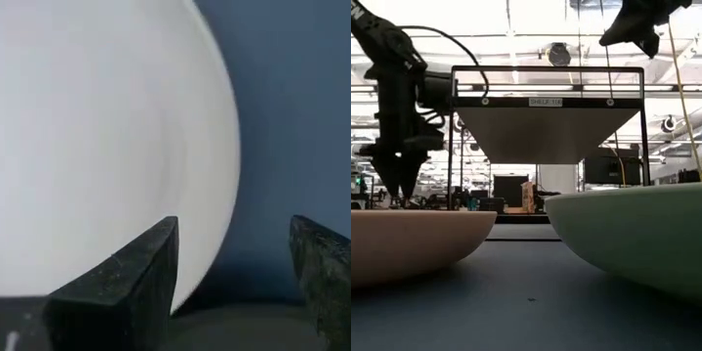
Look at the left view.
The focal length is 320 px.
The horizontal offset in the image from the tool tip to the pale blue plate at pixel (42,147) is 8.8 centimetres left.
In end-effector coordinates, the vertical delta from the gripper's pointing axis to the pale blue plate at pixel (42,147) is 1.9 centimetres up.
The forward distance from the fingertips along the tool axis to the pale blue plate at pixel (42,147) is 4.4 centimetres.
